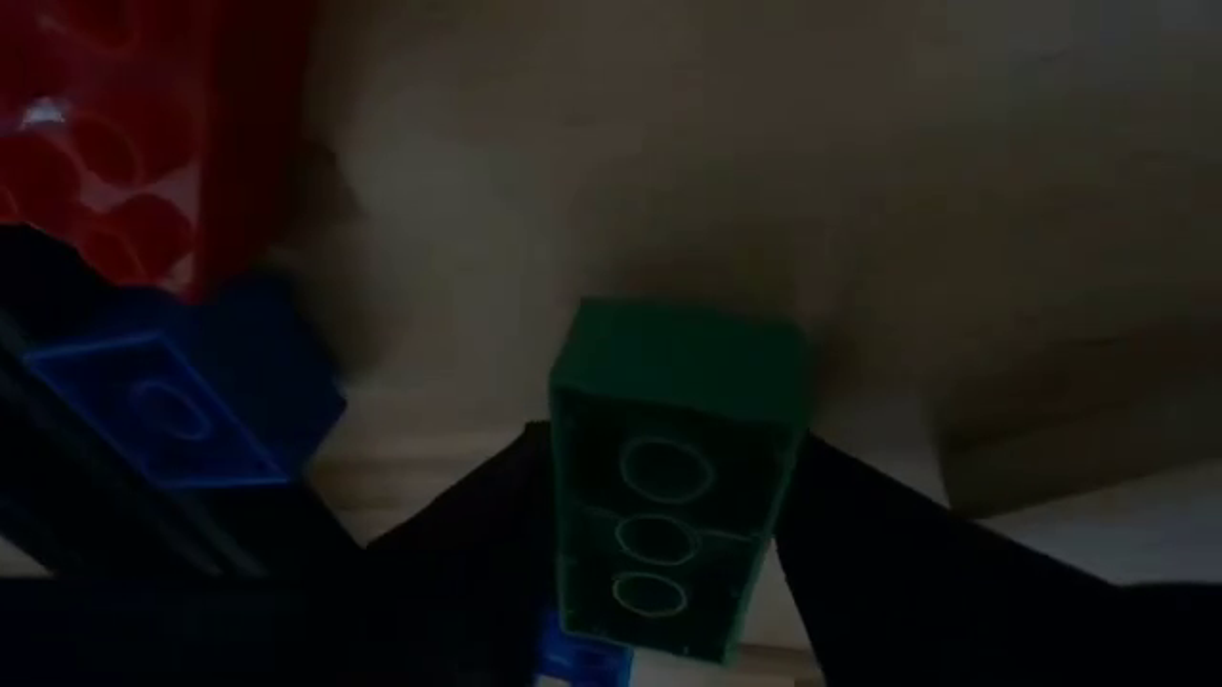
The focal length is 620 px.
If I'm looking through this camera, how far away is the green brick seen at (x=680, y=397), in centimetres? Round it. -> Maybe 8 centimetres.
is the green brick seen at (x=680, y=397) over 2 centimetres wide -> Yes.
